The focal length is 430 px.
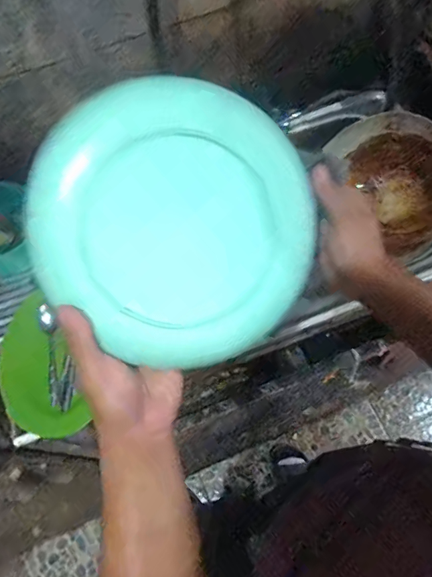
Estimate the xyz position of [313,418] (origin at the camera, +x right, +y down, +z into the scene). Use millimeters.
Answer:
(310, 410, 1356)

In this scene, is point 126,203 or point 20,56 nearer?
point 126,203

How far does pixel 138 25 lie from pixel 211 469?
3.913 ft

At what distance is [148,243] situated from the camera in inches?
14.18

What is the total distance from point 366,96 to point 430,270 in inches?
14.53

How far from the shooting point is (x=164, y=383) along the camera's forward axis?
37.9 cm

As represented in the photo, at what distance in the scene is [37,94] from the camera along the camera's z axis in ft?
2.062

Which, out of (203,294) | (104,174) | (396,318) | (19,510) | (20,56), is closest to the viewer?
(104,174)

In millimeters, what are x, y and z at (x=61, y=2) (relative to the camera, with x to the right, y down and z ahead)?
(-190, -351, 537)

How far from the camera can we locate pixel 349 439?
52.87 inches

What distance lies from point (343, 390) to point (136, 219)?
118.9 centimetres

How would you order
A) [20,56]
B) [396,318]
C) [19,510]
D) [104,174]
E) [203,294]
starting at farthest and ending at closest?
[19,510] > [20,56] > [396,318] > [203,294] > [104,174]

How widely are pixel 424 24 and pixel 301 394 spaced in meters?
1.017

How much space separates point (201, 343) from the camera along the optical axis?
15.07 inches

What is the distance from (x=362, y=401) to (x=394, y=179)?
32.02 inches

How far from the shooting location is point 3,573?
1238mm

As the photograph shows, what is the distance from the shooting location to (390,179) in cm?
81.8

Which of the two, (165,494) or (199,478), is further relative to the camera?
(199,478)

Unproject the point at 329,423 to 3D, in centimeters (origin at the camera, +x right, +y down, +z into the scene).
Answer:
(35.8, 42.5, 135.3)

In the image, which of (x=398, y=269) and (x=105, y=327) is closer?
(x=105, y=327)

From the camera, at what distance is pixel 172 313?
37.4 centimetres

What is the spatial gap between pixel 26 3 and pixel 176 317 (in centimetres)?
44.6

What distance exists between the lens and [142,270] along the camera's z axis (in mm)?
362
